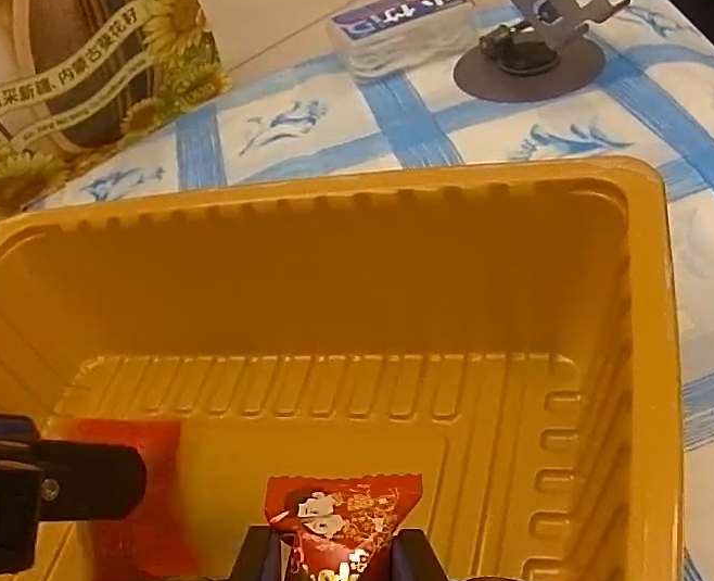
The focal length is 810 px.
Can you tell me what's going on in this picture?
A gripper is at a small red printed packet in a yellow plastic tray, with another red packet to the left and a few items behind on a blue-and-white patterned tablecloth.
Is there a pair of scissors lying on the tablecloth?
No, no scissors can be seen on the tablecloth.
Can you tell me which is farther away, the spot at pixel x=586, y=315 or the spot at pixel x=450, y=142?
The spot at pixel x=450, y=142.
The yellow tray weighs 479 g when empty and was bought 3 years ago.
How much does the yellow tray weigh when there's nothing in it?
479 g
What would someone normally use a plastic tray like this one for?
It is normally used for holding or carrying small items.
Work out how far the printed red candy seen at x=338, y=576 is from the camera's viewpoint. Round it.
Maybe 13cm.
